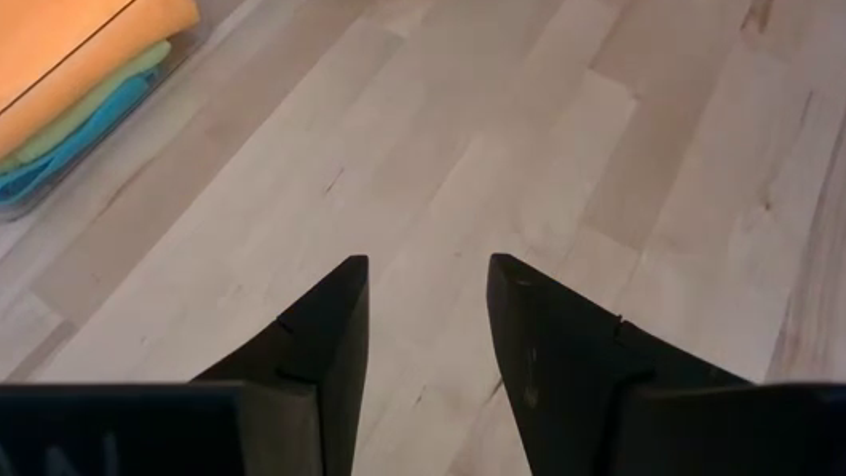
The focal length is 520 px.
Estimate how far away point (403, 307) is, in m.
0.33
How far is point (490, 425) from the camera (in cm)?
30.4
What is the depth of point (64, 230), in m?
0.35
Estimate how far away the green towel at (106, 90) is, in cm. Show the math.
Actual span ≈ 14.5 cm
Edge pixels: (4, 173), (168, 41)
Span in pixels = √((168 − 4)² + (173 − 41)²) = 211 px
Depth = focal length × actual span ÷ span in pixels = 520 × 14.5 ÷ 211 = 35.7 cm
